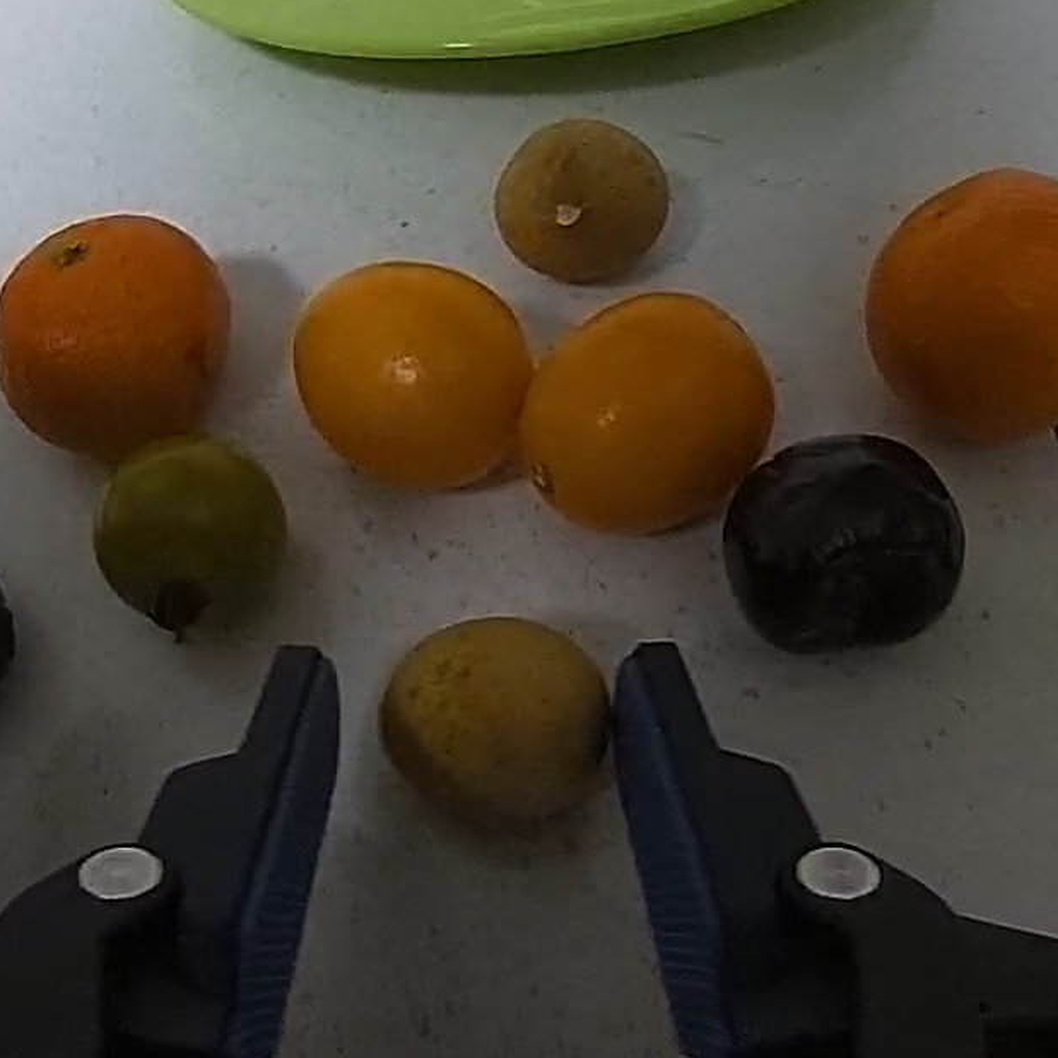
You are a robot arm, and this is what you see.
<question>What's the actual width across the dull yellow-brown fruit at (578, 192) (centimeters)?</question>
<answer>2.7</answer>
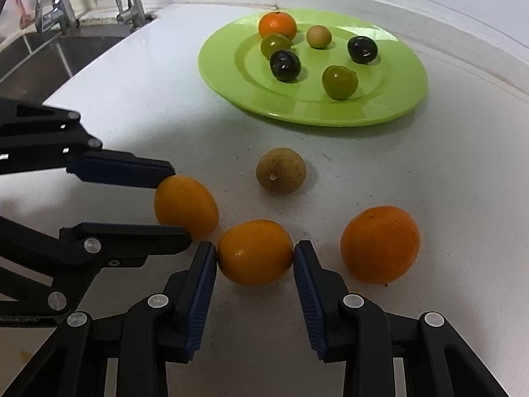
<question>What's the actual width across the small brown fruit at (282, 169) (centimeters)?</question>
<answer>2.7</answer>
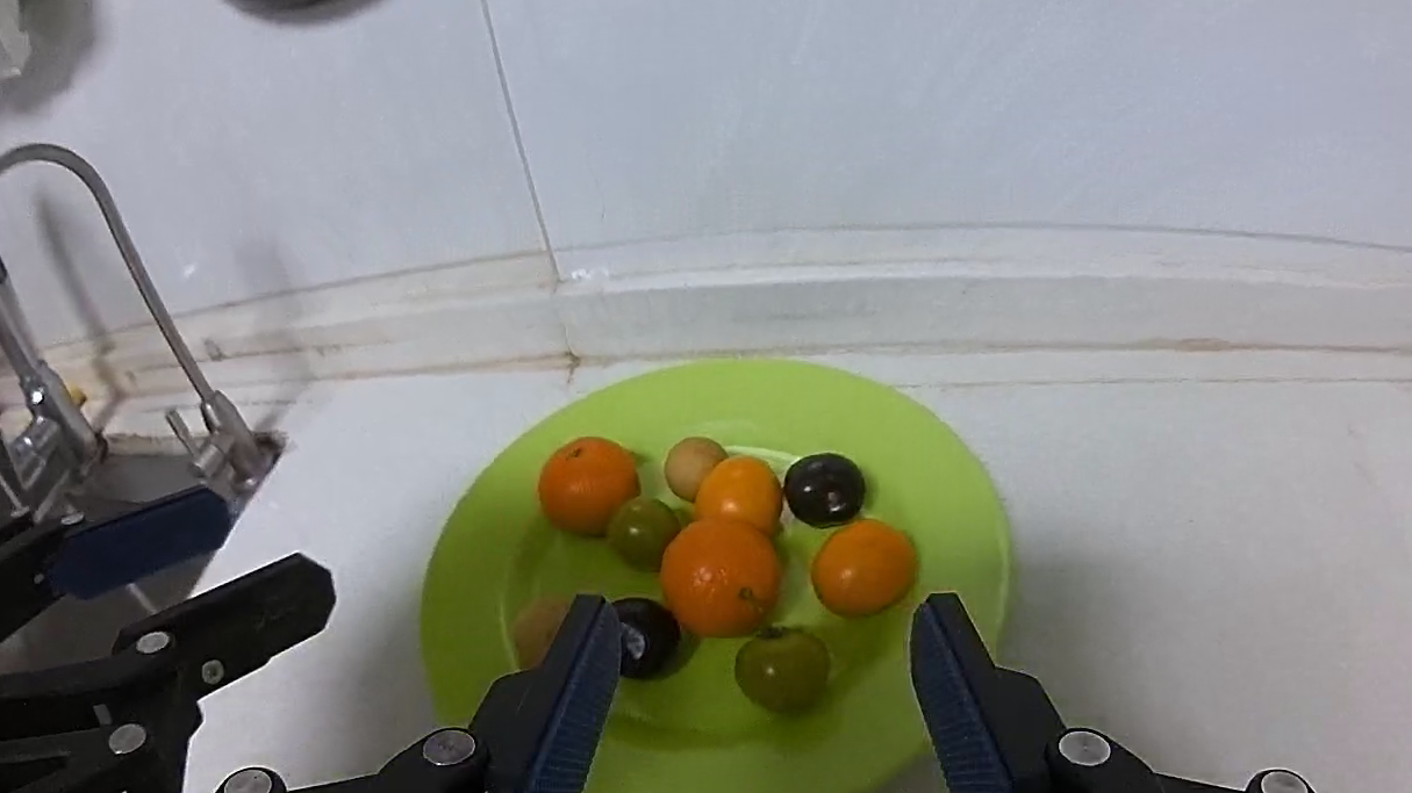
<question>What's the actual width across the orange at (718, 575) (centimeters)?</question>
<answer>4.0</answer>
